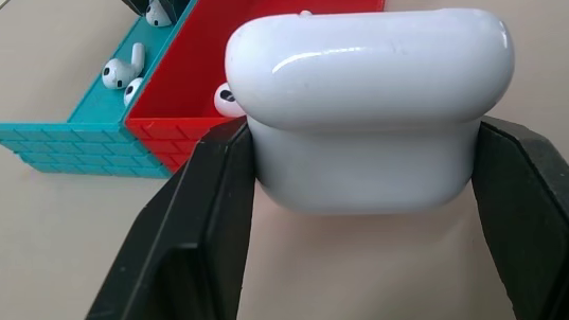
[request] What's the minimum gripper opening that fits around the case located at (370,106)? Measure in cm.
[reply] 4.3
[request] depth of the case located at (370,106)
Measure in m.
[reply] 0.071
